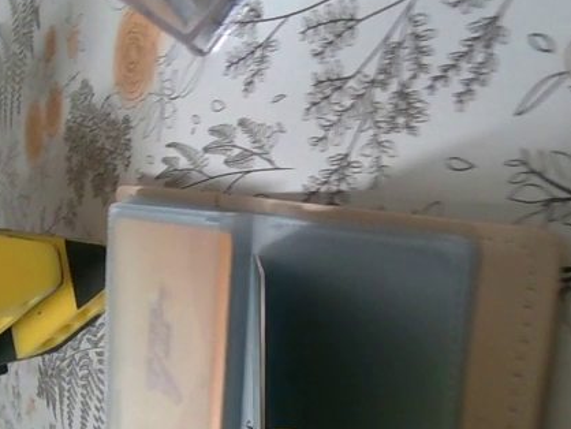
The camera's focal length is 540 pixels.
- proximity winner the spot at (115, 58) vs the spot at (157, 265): The spot at (157, 265).
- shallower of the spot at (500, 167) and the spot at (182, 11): The spot at (500, 167).
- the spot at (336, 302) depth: 11.7 centimeters.
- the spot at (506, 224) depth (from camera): 9.6 centimeters.
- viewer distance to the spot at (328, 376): 11.8 centimeters.
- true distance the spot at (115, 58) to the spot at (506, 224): 18.8 centimeters.
